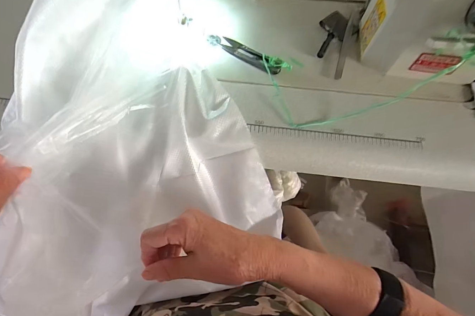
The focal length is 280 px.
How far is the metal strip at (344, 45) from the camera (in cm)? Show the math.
Endpoints: (355, 11), (335, 79)
Actual size ≈ 10.1 cm
Apparent size = √((355 - 335)² + (79 - 11)²) = 71 px
Depth = focal length · actual size / apparent size = 280 · 10.1 / 71 = 39.8 cm
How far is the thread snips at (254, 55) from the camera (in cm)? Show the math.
Endpoints: (221, 44), (280, 72)
Actual size ≈ 9.0 cm
Apparent size = √((280 - 221)² + (72 - 44)²) = 65 px
Depth = focal length · actual size / apparent size = 280 · 9.0 / 65 = 38.8 cm
